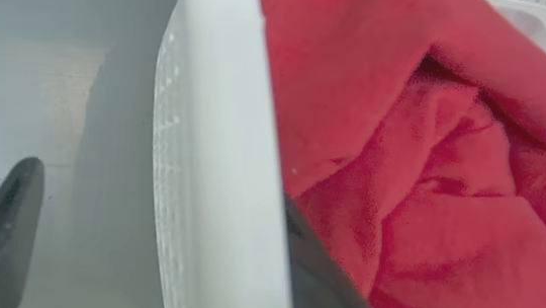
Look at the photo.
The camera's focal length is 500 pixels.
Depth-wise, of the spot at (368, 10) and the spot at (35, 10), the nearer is the spot at (368, 10).
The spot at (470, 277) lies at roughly 0.121 meters from the camera.
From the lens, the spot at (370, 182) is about 0.108 meters away.
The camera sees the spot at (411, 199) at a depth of 0.118 meters.
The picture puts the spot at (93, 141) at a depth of 0.205 meters.
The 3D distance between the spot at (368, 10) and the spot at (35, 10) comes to 0.151 meters.
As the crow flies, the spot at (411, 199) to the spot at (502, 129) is 0.027 meters.
